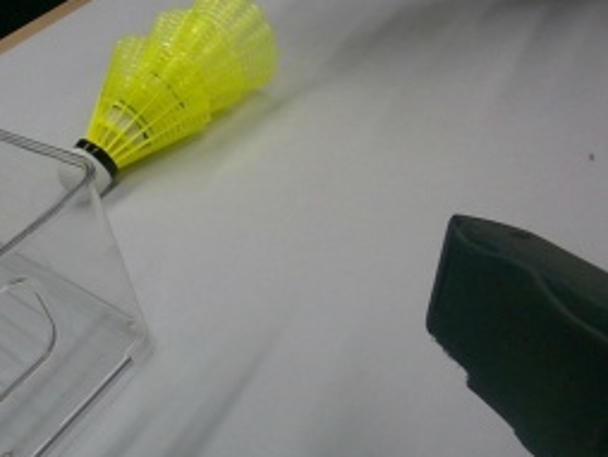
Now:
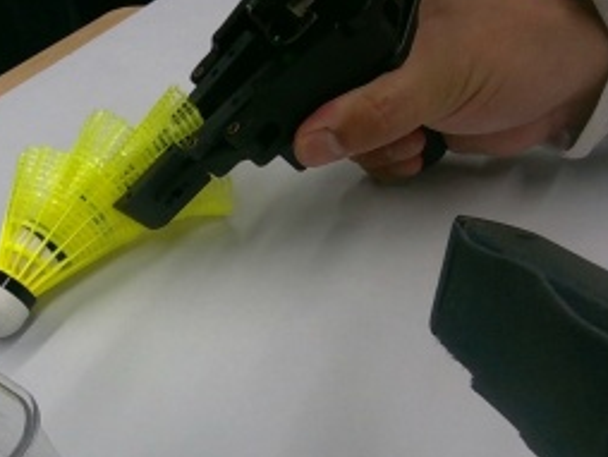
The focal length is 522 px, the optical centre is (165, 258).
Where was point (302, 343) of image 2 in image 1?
[315, 203]
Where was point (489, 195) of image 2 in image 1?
[489, 91]
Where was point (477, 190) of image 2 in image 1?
[478, 88]
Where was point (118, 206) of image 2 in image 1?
moved
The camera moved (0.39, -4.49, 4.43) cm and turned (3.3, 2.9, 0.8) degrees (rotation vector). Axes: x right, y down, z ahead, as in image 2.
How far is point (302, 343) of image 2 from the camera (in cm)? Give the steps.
Same point in image 1: (315, 203)
Lens distortion: small
With the camera's turn undone = (315, 203) rotated by (-3.3, -2.9, -0.8) degrees = (286, 232)
Disparity in y = 232 − 343 = -111 px
Pixels from centre = 232 − 258 = -26 px
Depth = (focal length × move down − pixels from centre × move ahead) ÷ disparity = (522 × (-4.49) − (-26) × 4.43) ÷ (-111) = (-2343.78 − (-115.18)) ÷ (-111) = -2228.6 ÷ (-111) = 20.1 cm
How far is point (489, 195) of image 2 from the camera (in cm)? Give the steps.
Same point in image 1: (489, 91)
Lens distortion: small
With the camera's turn undone = (489, 91) rotated by (-3.3, -2.9, -0.8) degrees = (447, 124)
Disparity in y = 124 − 195 = -71 px
Pixels from centre = 124 − 258 = -134 px
Depth = (focal length × move down − pixels from centre × move ahead) ÷ disparity = (522 × (-4.49) − (-134) × 4.43) ÷ (-71) = (-2343.78 − (-593.62)) ÷ (-71) = -1750.16 ÷ (-71) = 24.7 cm
